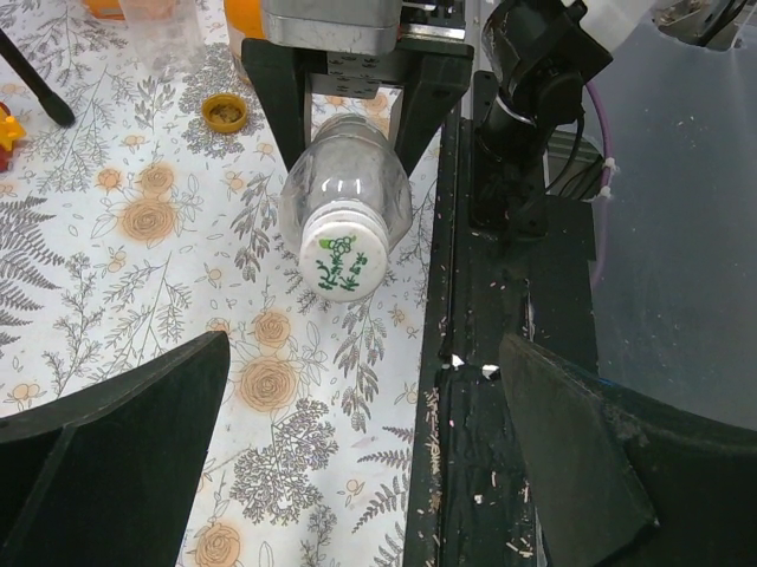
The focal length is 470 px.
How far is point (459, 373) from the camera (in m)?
0.353
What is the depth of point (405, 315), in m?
0.364
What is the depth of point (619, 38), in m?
0.320
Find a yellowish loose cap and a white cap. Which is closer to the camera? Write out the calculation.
Yellowish loose cap: at (226, 112), depth ≈ 43.3 cm
White cap: at (340, 264), depth ≈ 15.3 cm
Depths: 15.3 < 43.3
Closer: white cap
